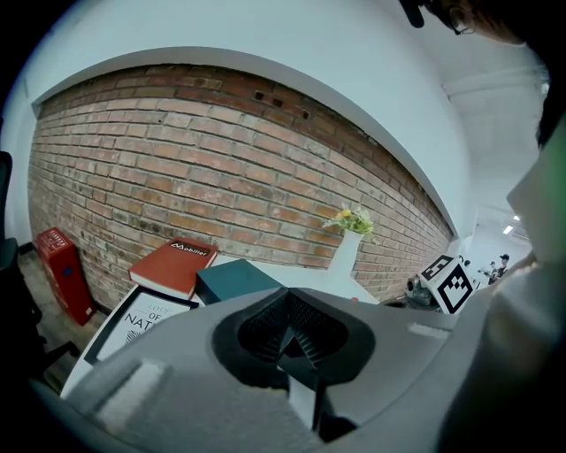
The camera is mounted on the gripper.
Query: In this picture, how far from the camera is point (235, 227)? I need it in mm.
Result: approx. 483 mm
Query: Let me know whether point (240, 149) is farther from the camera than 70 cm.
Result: no
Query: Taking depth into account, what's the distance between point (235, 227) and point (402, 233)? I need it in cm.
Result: approx. 106.8 cm
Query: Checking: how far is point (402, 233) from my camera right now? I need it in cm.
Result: approx. 76.9 cm
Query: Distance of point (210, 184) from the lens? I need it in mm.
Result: approx. 424 mm
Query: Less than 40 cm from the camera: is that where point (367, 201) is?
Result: no
